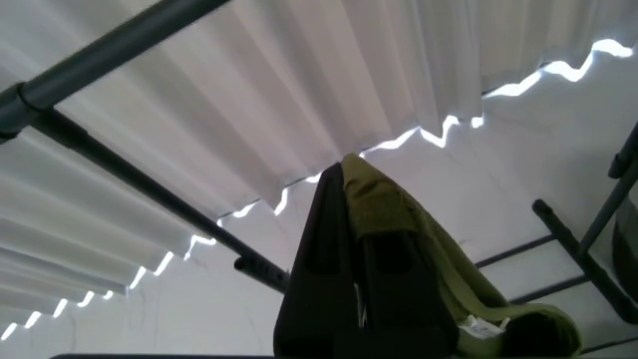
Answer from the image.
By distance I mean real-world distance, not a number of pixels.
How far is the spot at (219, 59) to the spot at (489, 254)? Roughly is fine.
4 ft
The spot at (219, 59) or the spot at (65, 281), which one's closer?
the spot at (219, 59)
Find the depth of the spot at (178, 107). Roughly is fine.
4 ft
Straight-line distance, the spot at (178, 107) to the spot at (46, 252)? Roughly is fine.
3 ft
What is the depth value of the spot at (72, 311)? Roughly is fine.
6 ft
